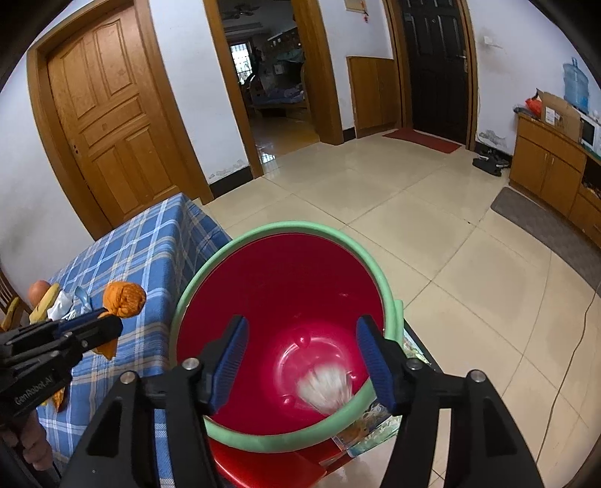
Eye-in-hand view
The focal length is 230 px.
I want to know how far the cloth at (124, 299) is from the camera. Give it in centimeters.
13.1 cm.

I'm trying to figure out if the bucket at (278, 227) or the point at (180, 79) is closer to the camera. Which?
The bucket at (278, 227).

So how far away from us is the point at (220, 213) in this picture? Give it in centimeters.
146.8 cm.

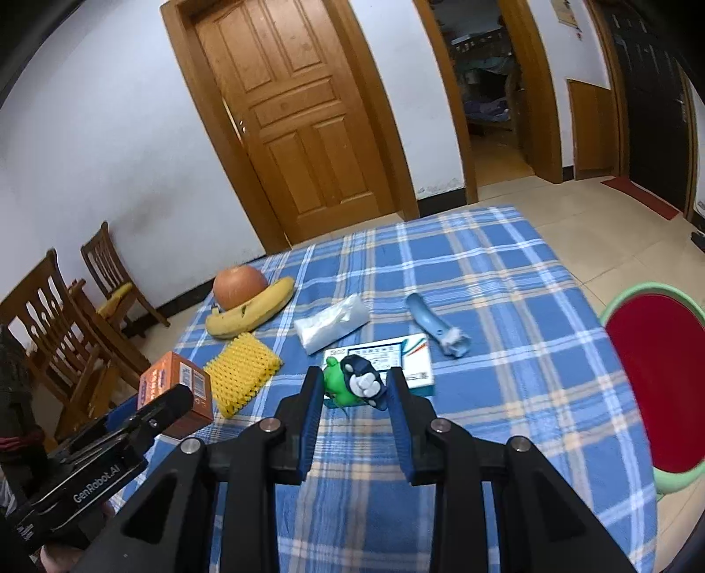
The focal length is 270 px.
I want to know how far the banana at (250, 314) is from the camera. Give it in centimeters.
30.9 cm.

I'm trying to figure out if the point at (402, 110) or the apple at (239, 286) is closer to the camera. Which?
The apple at (239, 286).

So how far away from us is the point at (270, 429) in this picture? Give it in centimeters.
7.5 cm.

